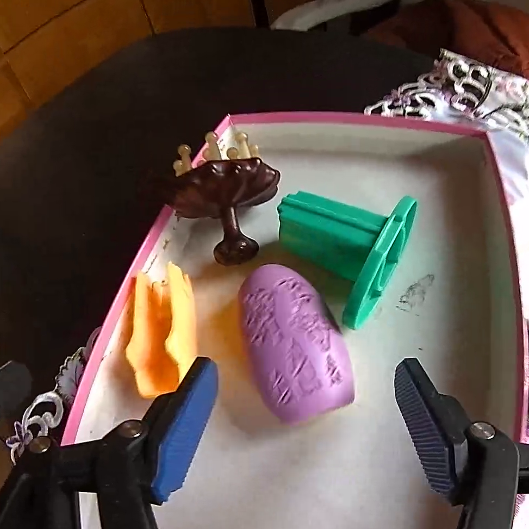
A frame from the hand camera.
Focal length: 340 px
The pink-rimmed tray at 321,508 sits 5 inches from the camera.
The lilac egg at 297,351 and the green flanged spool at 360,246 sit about 2 inches from each other.
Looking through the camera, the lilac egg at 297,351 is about 5 inches away.
